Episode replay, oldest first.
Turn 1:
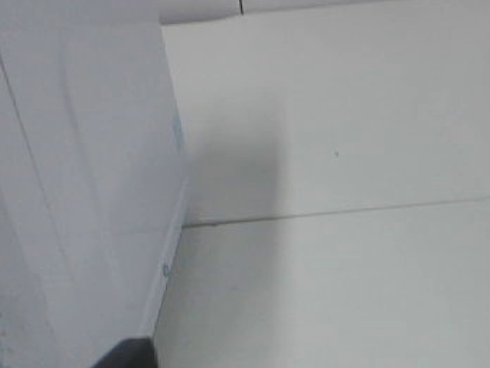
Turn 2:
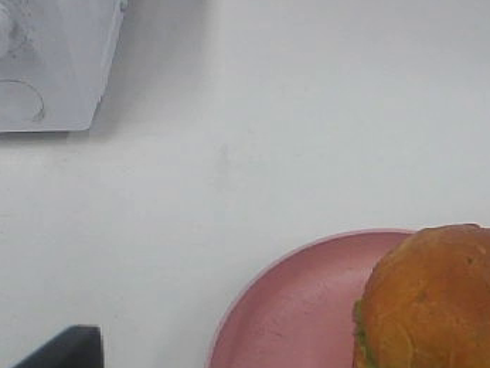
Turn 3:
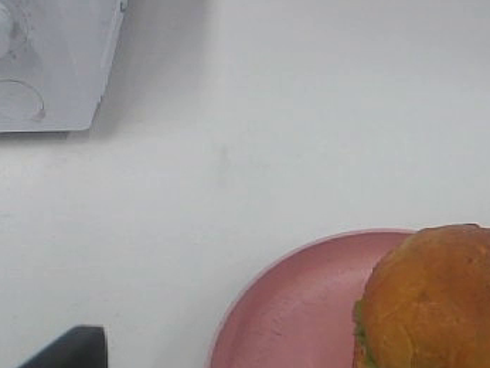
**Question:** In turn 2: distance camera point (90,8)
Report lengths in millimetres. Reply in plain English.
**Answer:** Looks like 517 millimetres.

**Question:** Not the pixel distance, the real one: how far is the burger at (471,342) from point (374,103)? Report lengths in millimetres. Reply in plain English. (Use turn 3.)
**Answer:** Close to 297 millimetres.

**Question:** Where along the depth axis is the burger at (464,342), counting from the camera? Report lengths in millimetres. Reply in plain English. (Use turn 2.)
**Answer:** Around 292 millimetres.

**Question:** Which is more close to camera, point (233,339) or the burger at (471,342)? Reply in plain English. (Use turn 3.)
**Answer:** That's the burger at (471,342).

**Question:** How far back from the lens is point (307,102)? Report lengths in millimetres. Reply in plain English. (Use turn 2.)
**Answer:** That's 563 millimetres.

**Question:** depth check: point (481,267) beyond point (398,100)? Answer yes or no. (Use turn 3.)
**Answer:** No.

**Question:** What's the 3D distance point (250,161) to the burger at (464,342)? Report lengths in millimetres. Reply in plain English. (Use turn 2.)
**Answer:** ~256 millimetres

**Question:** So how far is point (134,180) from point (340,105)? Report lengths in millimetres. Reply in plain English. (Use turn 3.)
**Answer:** About 171 millimetres apart.

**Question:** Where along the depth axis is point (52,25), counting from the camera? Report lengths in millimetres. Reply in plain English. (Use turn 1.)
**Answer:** It's roughly 312 millimetres from the lens.

